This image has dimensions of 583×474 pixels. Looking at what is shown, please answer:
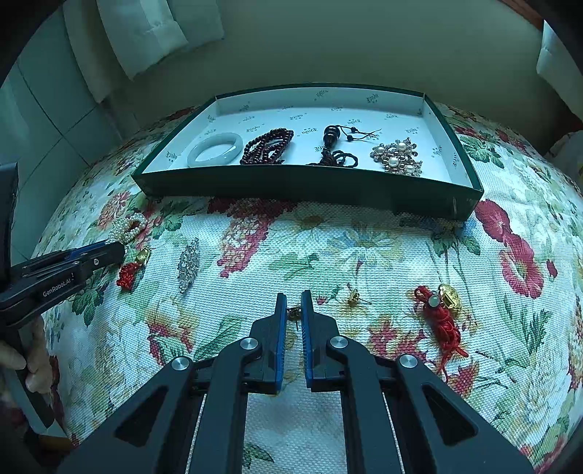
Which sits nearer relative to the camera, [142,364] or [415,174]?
[142,364]

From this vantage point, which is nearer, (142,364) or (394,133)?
(142,364)

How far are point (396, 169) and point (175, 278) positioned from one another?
0.205 m

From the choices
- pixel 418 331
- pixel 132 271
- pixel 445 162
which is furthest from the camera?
pixel 445 162

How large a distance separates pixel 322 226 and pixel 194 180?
12.0 cm

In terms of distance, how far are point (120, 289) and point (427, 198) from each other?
26.2cm

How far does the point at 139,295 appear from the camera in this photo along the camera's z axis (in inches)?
5.85

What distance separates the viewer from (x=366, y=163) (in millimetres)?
191

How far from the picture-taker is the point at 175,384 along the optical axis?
0.054 meters

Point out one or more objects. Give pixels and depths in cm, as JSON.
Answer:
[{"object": "half-hidden gold earring", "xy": [293, 314], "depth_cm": 12.7}]

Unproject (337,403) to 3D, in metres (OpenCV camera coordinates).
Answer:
(0.023, 0.084, 0.095)

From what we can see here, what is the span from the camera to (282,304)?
0.357 ft

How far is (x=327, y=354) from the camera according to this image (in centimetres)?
7.6

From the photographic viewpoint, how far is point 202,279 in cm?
14.9

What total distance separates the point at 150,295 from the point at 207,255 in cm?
5.9

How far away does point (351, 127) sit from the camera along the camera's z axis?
0.766 ft

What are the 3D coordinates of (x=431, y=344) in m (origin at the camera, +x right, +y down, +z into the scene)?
(0.080, 0.058, 0.102)

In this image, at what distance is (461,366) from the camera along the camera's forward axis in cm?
8.9
